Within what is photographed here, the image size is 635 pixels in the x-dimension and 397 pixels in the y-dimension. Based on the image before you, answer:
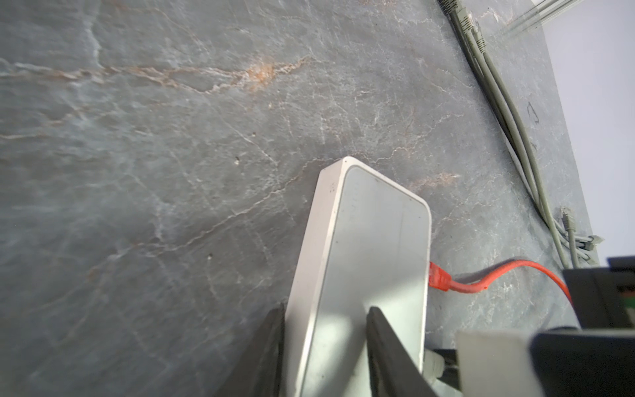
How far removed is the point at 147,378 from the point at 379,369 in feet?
0.253

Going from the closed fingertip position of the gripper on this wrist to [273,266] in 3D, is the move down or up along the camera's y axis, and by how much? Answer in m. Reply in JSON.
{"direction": "up", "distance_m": 0.021}

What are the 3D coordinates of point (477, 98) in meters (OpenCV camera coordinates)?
(0.177, -0.103, 0.253)

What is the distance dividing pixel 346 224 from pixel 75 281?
9.3cm

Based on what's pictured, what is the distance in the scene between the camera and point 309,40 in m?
0.136

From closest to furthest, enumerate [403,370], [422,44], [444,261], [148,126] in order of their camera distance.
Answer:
[403,370] → [148,126] → [444,261] → [422,44]

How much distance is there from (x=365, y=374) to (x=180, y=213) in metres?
0.097

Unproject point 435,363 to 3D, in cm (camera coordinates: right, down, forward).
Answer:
(6.9, 9.5, 13.4)

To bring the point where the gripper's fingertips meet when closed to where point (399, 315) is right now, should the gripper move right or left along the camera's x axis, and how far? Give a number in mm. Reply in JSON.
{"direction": "right", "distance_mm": 38}

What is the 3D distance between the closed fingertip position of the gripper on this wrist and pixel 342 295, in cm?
1.6

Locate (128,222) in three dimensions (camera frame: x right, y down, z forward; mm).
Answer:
(-68, 9, 78)

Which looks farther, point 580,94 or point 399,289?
point 580,94

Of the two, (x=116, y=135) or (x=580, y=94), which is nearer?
(x=116, y=135)

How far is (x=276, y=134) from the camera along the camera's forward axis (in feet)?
0.374

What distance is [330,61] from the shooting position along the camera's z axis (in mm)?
142

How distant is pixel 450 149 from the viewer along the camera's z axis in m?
0.203

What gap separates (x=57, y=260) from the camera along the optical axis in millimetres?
68

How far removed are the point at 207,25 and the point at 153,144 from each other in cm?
5.9

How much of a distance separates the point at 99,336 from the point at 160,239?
3.1 cm

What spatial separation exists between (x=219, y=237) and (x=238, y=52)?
0.084 meters

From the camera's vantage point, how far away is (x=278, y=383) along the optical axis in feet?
0.268

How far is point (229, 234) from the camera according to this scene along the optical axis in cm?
9.5

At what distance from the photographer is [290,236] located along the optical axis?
0.109 metres

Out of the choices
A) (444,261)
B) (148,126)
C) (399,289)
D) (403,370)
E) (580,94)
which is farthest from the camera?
(580,94)

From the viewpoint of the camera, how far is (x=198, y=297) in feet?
0.281

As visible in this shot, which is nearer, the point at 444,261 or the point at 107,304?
the point at 107,304

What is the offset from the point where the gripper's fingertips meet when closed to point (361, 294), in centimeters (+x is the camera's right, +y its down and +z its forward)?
(1.8, -1.1, 0.2)
